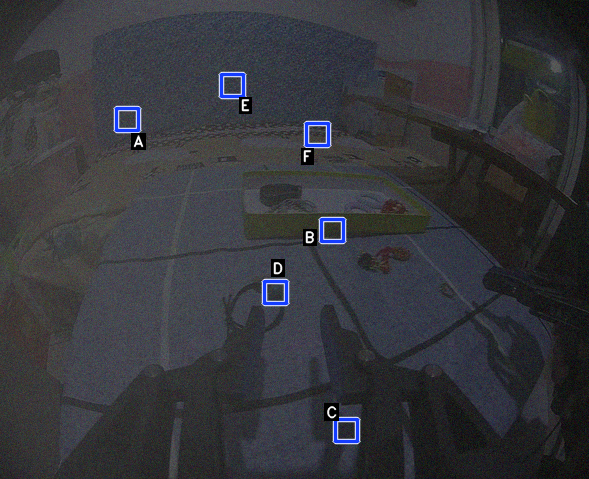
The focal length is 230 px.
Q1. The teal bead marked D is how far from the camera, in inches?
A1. 7.6 inches

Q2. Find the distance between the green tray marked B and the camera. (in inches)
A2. 10.9 inches

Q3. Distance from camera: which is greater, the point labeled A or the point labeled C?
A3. The point labeled A

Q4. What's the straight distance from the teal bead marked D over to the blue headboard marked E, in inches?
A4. 55.5 inches

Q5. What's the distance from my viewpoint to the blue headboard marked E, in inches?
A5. 42.0 inches

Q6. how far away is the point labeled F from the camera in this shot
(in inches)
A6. 50.3 inches

